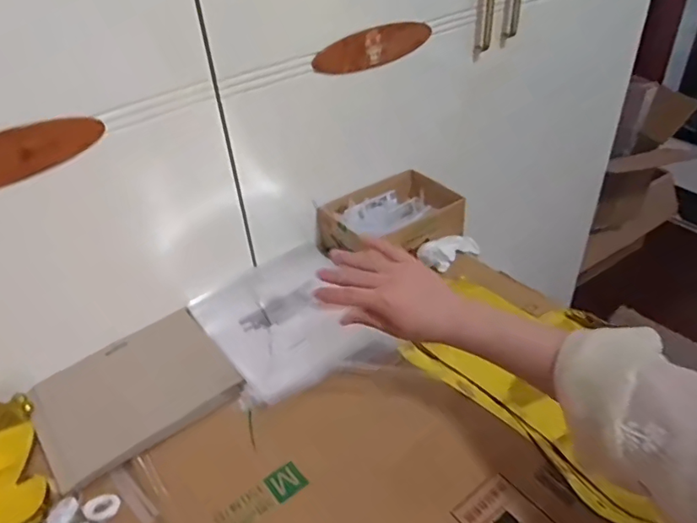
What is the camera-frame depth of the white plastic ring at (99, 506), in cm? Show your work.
Opposite edges: (85, 517), (120, 498)
Actual span across the view ≈ 3.7 cm
Apparent span = √((120 − 85)² + (517 − 498)²) = 40 px
Focal length ≈ 530 px
Depth = focal length × actual span / apparent span = 530 × 3.7 / 40 = 49.0 cm
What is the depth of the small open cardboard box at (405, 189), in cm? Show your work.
Opposite edges: (316, 210), (465, 208)
Actual span across the view ≈ 22.1 cm
Apparent span = √((465 − 316)² + (210 − 208)²) = 149 px
Depth = focal length × actual span / apparent span = 530 × 22.1 / 149 = 78.6 cm
